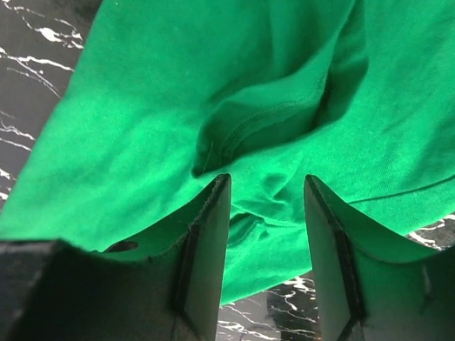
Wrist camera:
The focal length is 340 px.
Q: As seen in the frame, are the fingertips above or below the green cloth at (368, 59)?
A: Below
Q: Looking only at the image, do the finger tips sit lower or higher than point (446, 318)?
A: Higher
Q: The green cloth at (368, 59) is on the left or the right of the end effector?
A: Right
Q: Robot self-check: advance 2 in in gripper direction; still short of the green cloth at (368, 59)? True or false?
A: False
